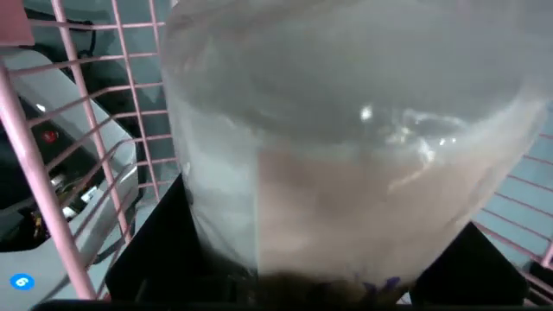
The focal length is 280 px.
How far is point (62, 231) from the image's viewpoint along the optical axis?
14.6 centimetres

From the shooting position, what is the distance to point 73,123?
1.928 feet

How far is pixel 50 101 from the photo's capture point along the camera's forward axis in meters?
0.564

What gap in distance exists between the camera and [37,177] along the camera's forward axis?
0.443 feet

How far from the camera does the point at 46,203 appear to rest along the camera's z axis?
13.9 cm
